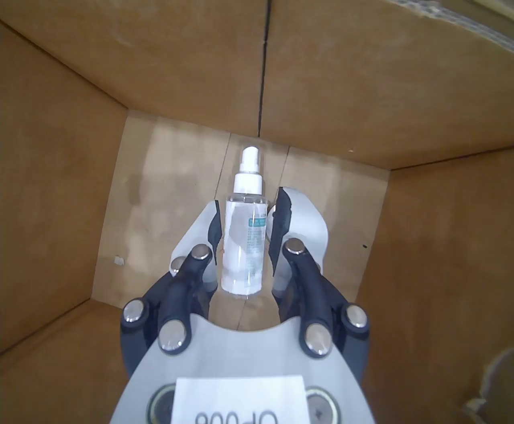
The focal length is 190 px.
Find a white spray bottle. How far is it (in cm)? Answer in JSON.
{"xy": [247, 206], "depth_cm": 15.5}
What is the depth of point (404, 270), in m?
0.147
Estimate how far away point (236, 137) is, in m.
0.200
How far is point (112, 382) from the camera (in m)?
0.139
